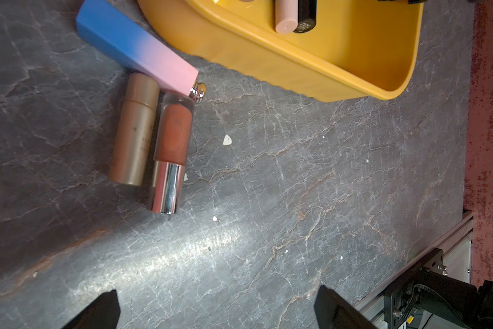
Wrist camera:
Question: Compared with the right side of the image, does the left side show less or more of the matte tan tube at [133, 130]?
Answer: more

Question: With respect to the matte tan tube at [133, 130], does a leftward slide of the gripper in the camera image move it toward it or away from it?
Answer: toward it

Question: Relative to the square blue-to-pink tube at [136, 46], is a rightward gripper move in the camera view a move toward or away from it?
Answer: away from

